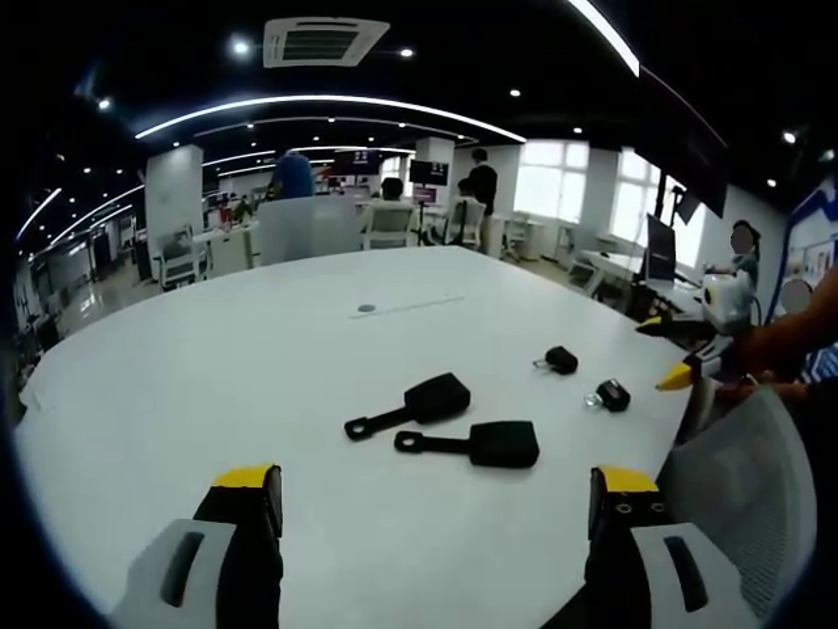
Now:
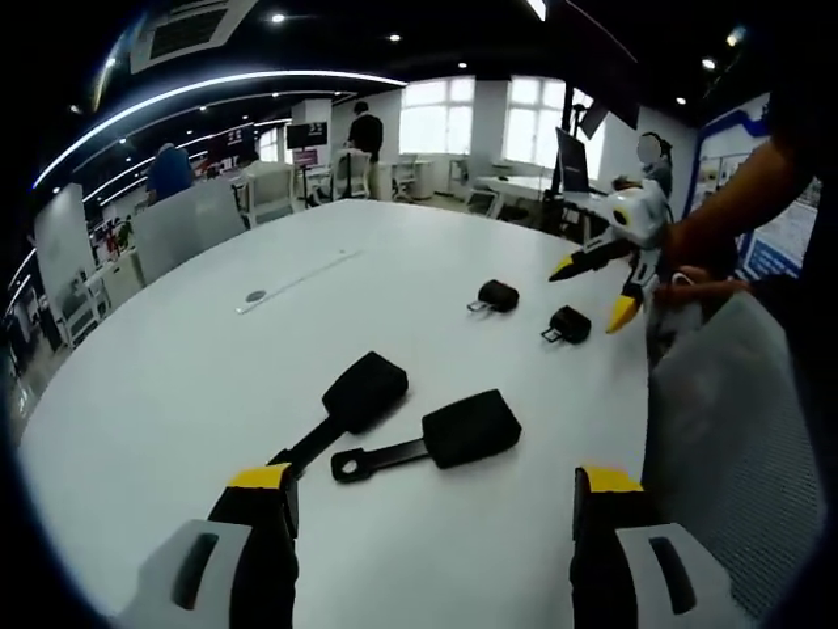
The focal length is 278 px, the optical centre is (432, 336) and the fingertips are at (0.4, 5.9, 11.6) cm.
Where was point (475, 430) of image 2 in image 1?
[506, 445]
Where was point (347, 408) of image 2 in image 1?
[420, 404]
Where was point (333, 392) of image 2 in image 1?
[413, 391]
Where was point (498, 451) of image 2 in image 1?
[518, 466]
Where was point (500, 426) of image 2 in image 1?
[525, 447]
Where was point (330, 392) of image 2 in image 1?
[411, 391]
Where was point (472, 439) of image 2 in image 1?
[501, 451]
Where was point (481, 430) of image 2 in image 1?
[510, 446]
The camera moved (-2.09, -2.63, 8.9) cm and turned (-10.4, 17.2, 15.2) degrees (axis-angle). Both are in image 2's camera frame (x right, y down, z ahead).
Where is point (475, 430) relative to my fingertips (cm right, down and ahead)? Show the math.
Same point in image 1: (506, 445)
Lens distortion: small
With the camera's turn undone = (506, 445) rotated by (10.4, -17.2, -15.2) degrees = (437, 377)
Shift in y = 377 − 430 = -53 px
Pixels from centre = 377 − 336 = 41 px
Depth = (focal length × move down − pixels from centre × move ahead) / shift = (278 × (-2.63) − 41 × 8.9) / (-53) = (-731.14 − 364.9) / (-53) = -1096.04 / (-53) = 20.7 cm
Right of the camera ≈ 3.4 cm
Down from the camera ≈ 7.4 cm
Offset = (right, down, depth) − fingertips = (3.4, 7.4, 20.7) − (0.4, 5.9, 11.6) = (3.0, 1.5, 9.1) cm
Would the fingertips close on that exact spot? no
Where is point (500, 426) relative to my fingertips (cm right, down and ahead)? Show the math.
Same point in image 1: (525, 447)
Lens distortion: small
With the camera's turn undone = (525, 447) rotated by (10.4, -17.2, -15.2) degrees = (453, 373)
Shift in y = 373 − 426 = -53 px
Pixels from centre = 373 − 336 = 37 px
Depth = (focal length × move down − pixels from centre × move ahead) / shift = (278 × (-2.63) − 37 × 8.9) / (-53) = (-731.14 − 329.3) / (-53) = -1060.44 / (-53) = 20.0 cm
Right of the camera ≈ 5.2 cm
Down from the camera ≈ 6.9 cm
Offset = (right, down, depth) − fingertips = (5.2, 6.9, 20.0) − (0.4, 5.9, 11.6) = (4.8, 1.0, 8.4) cm
Would the fingertips close on that exact spot? no
